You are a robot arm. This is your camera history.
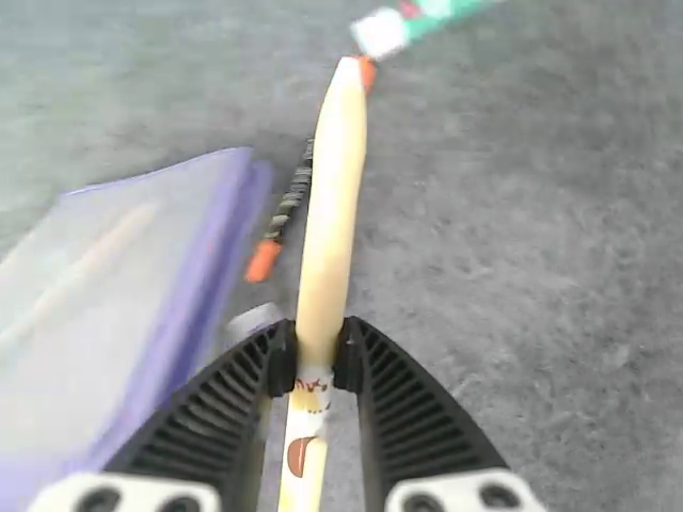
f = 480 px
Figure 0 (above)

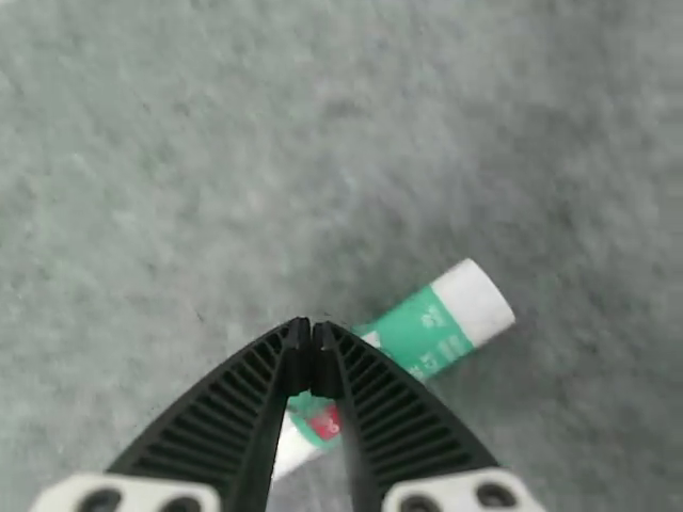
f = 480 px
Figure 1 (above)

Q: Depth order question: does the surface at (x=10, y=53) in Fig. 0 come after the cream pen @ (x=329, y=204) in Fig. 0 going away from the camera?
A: yes
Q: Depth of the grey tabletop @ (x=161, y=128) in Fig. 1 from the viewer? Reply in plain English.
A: About 163 mm.
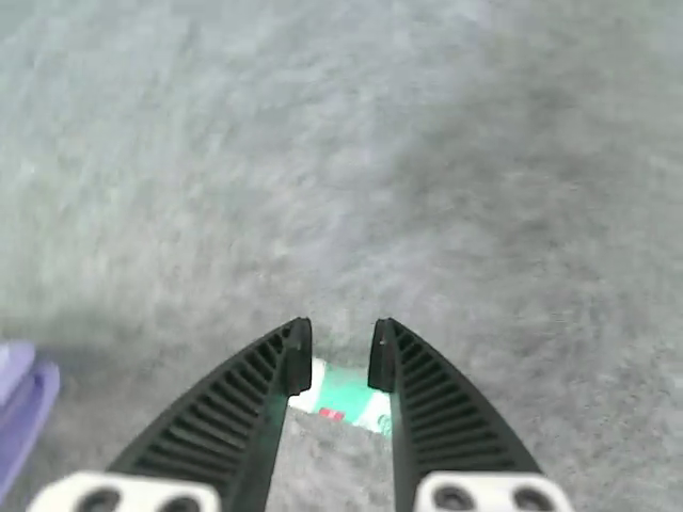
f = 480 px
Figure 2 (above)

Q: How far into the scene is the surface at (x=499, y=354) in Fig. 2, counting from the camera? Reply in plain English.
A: I'd estimate 193 mm.
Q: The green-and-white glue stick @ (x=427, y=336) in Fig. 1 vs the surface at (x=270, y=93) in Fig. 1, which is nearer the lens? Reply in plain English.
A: Pretty sure it's the green-and-white glue stick @ (x=427, y=336) in Fig. 1.
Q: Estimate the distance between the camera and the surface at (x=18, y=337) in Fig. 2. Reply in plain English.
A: I'd say 199 mm.
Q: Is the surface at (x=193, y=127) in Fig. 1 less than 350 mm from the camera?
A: yes
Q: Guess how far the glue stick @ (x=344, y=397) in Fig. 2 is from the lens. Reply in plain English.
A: It's roughly 192 mm from the lens.
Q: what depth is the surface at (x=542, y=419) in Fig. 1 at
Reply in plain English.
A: 124 mm, roughly.
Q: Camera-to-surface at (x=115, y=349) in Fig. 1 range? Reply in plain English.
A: I'd estimate 153 mm.
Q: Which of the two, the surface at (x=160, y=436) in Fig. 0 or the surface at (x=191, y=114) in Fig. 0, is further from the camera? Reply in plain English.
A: The surface at (x=191, y=114) in Fig. 0 lies farther out.
